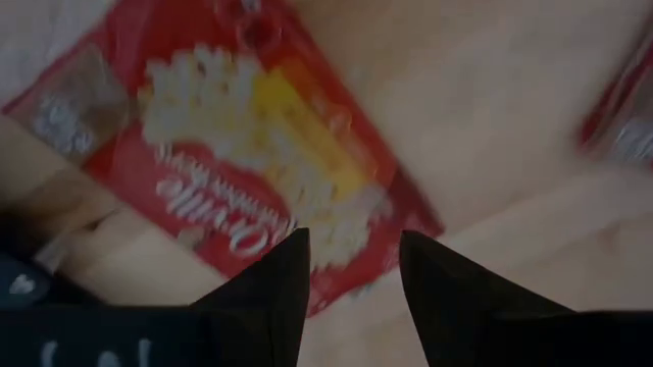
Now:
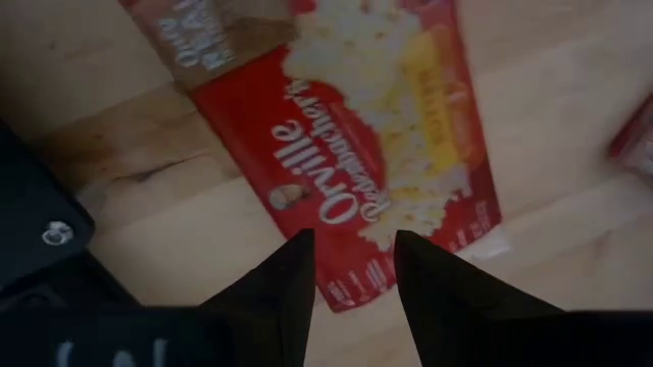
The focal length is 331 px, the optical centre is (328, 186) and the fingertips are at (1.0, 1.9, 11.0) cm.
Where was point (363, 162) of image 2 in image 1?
[257, 199]
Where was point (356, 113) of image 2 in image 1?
[230, 158]
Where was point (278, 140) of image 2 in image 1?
[164, 195]
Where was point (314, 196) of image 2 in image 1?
[219, 234]
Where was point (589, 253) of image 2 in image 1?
[596, 247]
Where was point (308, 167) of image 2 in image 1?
[202, 211]
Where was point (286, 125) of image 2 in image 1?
[167, 182]
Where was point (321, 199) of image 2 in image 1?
[227, 235]
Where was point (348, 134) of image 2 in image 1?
[229, 177]
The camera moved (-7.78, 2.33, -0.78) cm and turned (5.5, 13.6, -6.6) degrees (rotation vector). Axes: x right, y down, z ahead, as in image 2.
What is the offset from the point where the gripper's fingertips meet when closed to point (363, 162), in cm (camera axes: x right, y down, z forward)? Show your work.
Same point in image 1: (257, 199)
Lens distortion: small
Corrected for the turn = (257, 199) rotated by (-5.5, -13.6, 6.6) degrees = (165, 220)
Parallax in x = 165 − 363 = -198 px
Pixels from centre = 165 − 328 = -163 px
Depth = (focal length × move right − pixels from centre × move ahead) ÷ parallax = (331 × (-7.78) − (-163) × (-0.78)) ÷ (-198) = (-2575.18 − 127.14) ÷ (-198) = -2702.32 ÷ (-198) = 13.6 cm
Right of the camera = (x − centre x) × depth ÷ focal length = (363 − 328) × 13.6 ÷ 331 = 1.4 cm
Down from the camera = (y − centre y) × depth ÷ focal length = (162 − 186) × 13.6 ÷ 331 = -1.0 cm
Offset = (right, down, depth) − fingertips = (1.4, -1.0, 13.6) − (1.0, 1.9, 11.0) = (0.4, -2.9, 2.6) cm
Is that point where the fingertips would close? no
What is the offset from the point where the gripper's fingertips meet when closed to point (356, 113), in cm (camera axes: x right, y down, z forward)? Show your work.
Same point in image 1: (230, 158)
Lens distortion: small
Corrected for the turn = (230, 158) rotated by (-5.5, -13.6, 6.6) degrees = (140, 172)
Parallax in x = 140 − 356 = -216 px
Pixels from centre = 140 − 328 = -188 px
Depth = (focal length × move right − pixels from centre × move ahead) ÷ parallax = (331 × (-7.78) − (-188) × (-0.78)) ÷ (-216) = (-2575.18 − 146.64) ÷ (-216) = -2721.82 ÷ (-216) = 12.6 cm
Right of the camera = (x − centre x) × depth ÷ focal length = (356 − 328) × 12.6 ÷ 331 = 1.1 cm
Down from the camera = (y − centre y) × depth ÷ focal length = (113 − 186) × 12.6 ÷ 331 = -2.8 cm
Offset = (right, down, depth) − fingertips = (1.1, -2.8, 12.6) − (1.0, 1.9, 11.0) = (0.1, -4.7, 1.6) cm
Is that point where the fingertips would close? no
